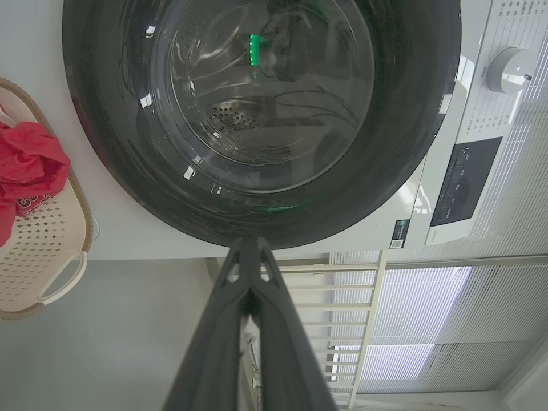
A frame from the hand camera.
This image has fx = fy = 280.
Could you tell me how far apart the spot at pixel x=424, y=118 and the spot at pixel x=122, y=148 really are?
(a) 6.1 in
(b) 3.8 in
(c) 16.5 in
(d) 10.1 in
(c) 16.5 in
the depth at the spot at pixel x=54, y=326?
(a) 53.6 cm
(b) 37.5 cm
(a) 53.6 cm
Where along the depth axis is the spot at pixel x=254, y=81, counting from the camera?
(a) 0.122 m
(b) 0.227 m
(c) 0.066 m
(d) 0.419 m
(d) 0.419 m
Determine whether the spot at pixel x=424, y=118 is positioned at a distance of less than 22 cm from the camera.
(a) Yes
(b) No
(b) No
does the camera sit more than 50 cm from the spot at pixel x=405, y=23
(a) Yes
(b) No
(b) No
